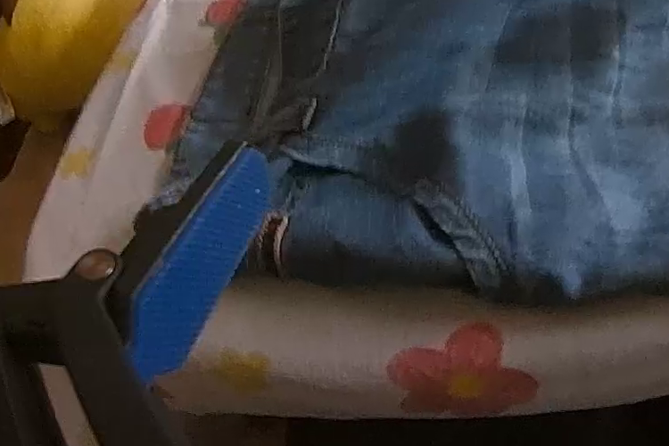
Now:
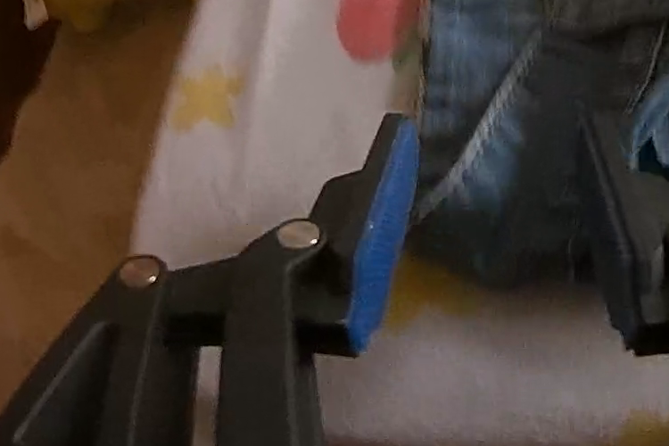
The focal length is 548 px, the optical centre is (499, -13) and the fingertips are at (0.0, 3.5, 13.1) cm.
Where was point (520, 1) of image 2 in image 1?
[235, 117]
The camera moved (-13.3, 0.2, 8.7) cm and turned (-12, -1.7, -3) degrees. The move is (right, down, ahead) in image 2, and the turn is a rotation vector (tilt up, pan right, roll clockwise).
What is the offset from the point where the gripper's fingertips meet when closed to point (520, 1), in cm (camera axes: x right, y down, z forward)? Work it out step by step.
Match in image 1: (235, 117)
Lens distortion: too large to triangulate
Estimated depth ≈ 17.1 cm
Right of the camera = (x − centre x) × depth ÷ focal length = (520 − 499) × 17.1 ÷ 548 = 0.7 cm
Down from the camera = (y − centre y) × depth ÷ focal length = (1 − (-13)) × 17.1 ÷ 548 = 0.4 cm
Offset = (right, down, depth) − fingertips = (0.7, 0.4, 17.1) − (0.0, 3.5, 13.1) = (0.7, -3.1, 4.0) cm
Would closing now pinch that exact spot? no
